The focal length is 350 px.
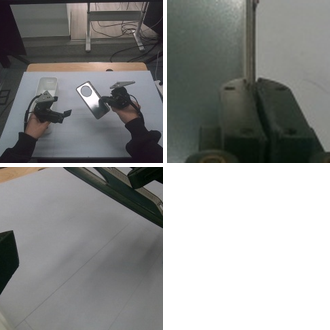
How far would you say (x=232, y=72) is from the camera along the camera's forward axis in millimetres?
101

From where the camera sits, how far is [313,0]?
0.290 meters

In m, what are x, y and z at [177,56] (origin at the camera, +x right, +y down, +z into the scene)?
(-0.021, -0.007, 0.100)

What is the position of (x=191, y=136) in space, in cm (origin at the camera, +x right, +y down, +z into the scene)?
(-1.6, 1.6, 9.6)

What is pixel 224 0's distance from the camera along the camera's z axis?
104 mm

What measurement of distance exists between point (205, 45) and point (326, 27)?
7.48 inches

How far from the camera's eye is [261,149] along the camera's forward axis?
0.074 meters

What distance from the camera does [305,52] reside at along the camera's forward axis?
263 mm

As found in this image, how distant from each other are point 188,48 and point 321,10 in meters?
0.204

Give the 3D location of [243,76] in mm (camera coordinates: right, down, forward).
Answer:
(-2, -1, 102)

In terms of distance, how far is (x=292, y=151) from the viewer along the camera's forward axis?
0.240 feet

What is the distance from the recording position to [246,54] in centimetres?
10.2

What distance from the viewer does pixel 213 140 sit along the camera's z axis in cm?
8.3

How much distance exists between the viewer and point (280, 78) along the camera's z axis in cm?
25.4
